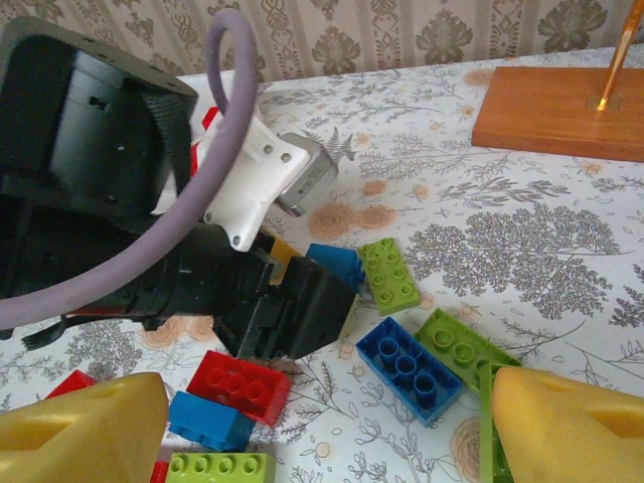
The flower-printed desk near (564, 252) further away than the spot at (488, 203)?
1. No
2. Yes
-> 1.
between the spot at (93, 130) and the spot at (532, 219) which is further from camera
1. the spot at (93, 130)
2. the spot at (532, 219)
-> 2.
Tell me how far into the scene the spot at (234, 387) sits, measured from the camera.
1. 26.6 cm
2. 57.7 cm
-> 1.
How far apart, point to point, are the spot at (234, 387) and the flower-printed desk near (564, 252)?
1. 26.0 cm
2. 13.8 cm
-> 1.
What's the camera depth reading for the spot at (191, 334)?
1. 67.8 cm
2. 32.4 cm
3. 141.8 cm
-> 2.
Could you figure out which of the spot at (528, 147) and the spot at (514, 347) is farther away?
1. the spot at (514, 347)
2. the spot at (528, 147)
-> 2.
